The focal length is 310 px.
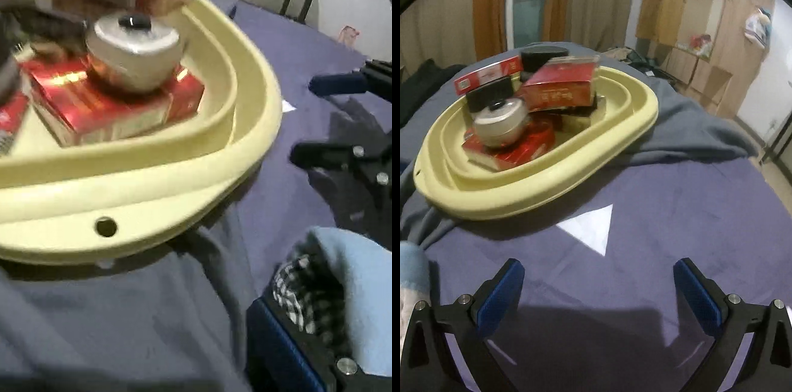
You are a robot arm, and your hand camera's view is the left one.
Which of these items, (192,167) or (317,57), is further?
(317,57)

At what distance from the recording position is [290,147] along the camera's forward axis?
221mm

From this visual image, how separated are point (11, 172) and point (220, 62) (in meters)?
0.160

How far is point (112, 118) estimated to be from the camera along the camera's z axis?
0.162 metres

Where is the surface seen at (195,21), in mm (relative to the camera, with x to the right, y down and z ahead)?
(8, -142, 227)

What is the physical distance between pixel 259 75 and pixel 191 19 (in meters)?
0.084

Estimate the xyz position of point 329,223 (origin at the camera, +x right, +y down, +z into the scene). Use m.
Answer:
(0.092, 0.017, 0.196)

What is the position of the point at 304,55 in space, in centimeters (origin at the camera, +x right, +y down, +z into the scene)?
(13.5, -15.9, 32.1)

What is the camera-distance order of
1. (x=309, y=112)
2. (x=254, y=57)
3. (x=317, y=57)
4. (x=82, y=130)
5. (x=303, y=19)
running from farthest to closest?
(x=303, y=19), (x=317, y=57), (x=309, y=112), (x=254, y=57), (x=82, y=130)

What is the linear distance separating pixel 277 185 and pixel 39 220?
0.148 meters

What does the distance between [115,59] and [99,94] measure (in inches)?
1.06

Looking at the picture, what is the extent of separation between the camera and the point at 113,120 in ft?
0.535

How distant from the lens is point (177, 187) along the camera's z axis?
5.19 inches

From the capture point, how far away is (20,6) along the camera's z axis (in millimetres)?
176

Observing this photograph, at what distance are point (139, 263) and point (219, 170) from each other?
56 millimetres

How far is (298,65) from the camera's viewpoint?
0.980ft

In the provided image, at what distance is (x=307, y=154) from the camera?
0.207m

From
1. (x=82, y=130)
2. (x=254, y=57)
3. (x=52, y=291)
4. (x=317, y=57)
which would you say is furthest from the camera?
(x=317, y=57)

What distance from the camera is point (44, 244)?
0.102 meters

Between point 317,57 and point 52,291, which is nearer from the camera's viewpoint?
point 52,291

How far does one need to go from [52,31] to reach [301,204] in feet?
0.679

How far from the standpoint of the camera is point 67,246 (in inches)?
4.13

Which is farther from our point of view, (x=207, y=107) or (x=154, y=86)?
(x=207, y=107)
